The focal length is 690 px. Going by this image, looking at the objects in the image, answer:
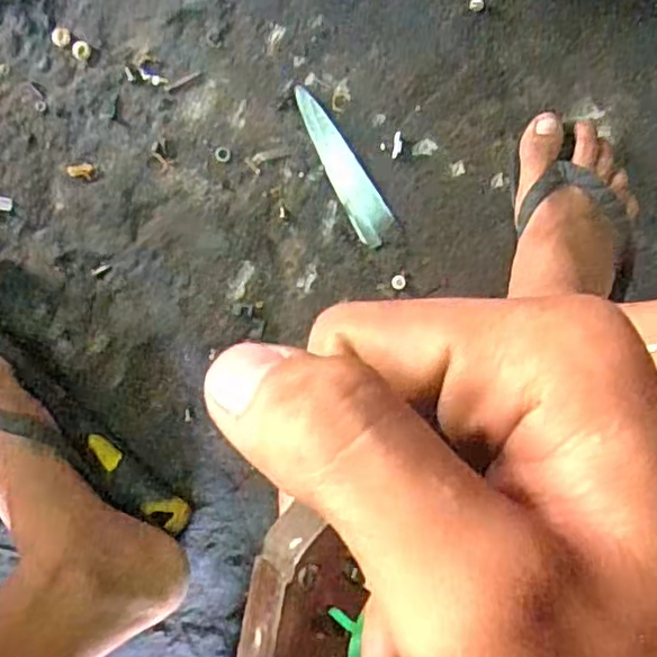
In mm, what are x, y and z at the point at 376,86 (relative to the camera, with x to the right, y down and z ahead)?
(40, -203, 581)

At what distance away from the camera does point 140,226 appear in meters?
0.566

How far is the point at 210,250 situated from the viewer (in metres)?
0.573

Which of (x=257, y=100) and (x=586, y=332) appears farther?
(x=257, y=100)

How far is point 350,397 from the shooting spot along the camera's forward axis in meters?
0.100

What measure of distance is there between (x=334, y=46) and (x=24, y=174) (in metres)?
0.275

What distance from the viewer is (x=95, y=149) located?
0.563 metres

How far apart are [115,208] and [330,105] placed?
0.642ft

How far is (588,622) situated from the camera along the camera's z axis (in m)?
0.091

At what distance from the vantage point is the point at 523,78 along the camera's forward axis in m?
0.590

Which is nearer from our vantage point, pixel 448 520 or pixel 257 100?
pixel 448 520

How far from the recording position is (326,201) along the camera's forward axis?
1.890 ft

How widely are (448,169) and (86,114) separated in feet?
0.991

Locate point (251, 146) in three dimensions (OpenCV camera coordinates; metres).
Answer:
(-0.063, -0.149, 0.570)

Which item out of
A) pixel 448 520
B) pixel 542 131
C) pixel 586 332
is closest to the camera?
pixel 448 520

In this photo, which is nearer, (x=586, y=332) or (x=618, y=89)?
(x=586, y=332)

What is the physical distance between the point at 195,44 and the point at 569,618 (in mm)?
569

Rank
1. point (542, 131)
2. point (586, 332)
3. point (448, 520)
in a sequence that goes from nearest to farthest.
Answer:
point (448, 520), point (586, 332), point (542, 131)

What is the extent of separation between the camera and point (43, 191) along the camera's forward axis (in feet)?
1.838

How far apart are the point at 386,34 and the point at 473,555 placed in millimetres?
564

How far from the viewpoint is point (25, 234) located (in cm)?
56.0

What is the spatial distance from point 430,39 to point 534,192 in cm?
16.0

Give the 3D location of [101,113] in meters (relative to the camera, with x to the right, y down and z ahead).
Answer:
(-0.185, -0.176, 0.567)
